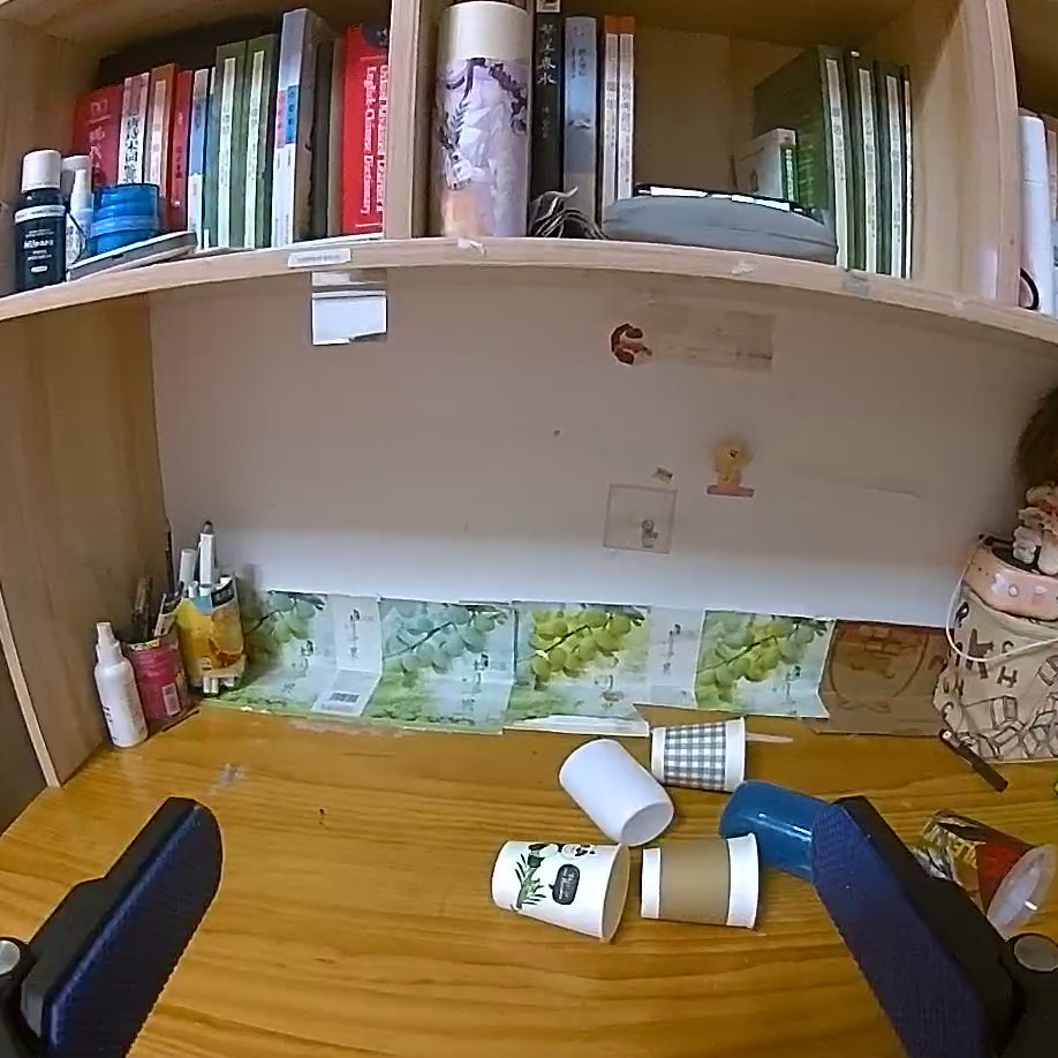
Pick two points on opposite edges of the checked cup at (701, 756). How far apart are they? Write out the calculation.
Real span ≈ 8.7 cm
Edges: (649, 756), (746, 756)
Apparent span = 746 − 649 = 97 px
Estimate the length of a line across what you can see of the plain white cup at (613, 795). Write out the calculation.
Real span ≈ 6.2 cm
Edges: (589, 818), (644, 767)
Apparent span = √((644 − 589)² + (818 − 767)²) = 75 px
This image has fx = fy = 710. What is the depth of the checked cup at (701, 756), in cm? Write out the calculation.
Distance from the camera = focal length × real span / apparent span = 710 × 8.7 / 97 = 63.7 cm
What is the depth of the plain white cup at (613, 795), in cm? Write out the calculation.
Distance from the camera = focal length × real span / apparent span = 710 × 6.2 / 75 = 58.7 cm
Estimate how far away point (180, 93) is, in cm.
45.9
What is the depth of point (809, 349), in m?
0.637
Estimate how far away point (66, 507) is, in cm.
58.4
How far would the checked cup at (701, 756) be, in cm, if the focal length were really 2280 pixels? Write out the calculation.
Distance from the camera = focal length × real span / apparent span = 2280 × 8.7 / 97 = 204.5 cm
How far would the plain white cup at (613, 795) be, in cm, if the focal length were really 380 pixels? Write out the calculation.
Distance from the camera = focal length × real span / apparent span = 380 × 6.2 / 75 = 31.4 cm
